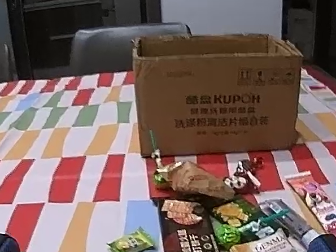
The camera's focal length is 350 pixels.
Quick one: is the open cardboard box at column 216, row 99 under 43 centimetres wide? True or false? True
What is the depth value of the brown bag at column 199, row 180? About 37.8 centimetres
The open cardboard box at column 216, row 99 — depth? About 47.0 centimetres
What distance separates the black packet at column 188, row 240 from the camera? About 33.7 centimetres
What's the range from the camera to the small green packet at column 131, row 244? About 33.9 centimetres
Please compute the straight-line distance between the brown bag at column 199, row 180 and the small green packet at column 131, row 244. About 10.1 centimetres
